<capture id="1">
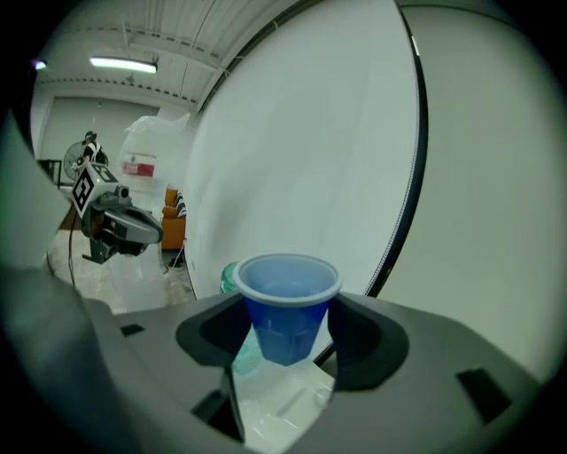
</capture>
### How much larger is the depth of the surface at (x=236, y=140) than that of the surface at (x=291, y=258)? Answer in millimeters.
374 mm.

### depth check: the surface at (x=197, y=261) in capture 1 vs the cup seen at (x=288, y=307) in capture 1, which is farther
The surface at (x=197, y=261) in capture 1.

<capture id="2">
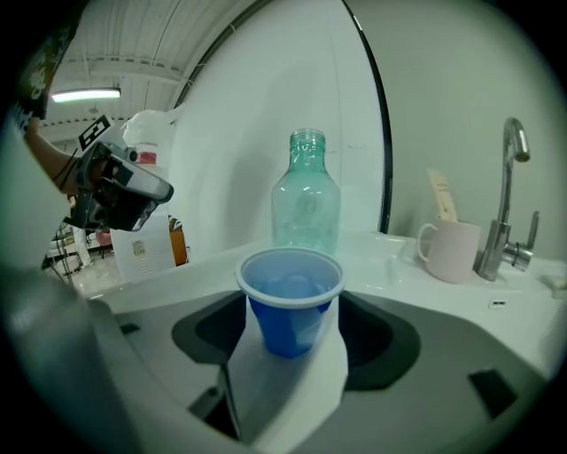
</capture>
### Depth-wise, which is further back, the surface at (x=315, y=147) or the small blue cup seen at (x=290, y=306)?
The surface at (x=315, y=147).

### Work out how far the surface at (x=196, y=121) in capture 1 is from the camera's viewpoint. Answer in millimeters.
1978 mm.

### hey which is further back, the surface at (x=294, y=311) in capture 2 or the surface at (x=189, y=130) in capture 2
The surface at (x=189, y=130) in capture 2.

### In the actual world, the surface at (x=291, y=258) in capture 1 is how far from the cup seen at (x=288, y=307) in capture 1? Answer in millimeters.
58 mm.

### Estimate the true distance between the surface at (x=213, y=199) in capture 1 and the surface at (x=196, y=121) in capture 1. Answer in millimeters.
2772 mm.

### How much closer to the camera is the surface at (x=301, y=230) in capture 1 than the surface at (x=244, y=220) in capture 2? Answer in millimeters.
292 mm.

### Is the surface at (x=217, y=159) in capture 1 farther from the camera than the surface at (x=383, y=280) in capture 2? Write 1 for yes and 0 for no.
1

